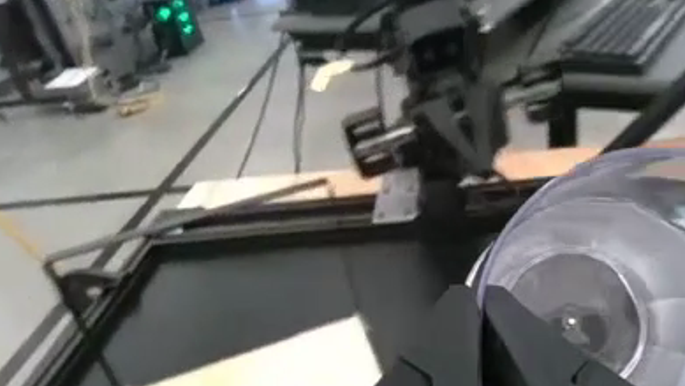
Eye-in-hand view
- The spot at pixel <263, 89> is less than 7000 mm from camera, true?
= Yep.
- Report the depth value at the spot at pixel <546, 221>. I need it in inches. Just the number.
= 5.3
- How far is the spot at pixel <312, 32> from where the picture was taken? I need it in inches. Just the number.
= 42.3
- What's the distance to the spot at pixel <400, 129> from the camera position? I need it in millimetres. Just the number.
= 464
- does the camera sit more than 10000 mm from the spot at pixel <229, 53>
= Nope.
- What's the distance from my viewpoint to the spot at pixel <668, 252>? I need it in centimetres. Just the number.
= 13.4
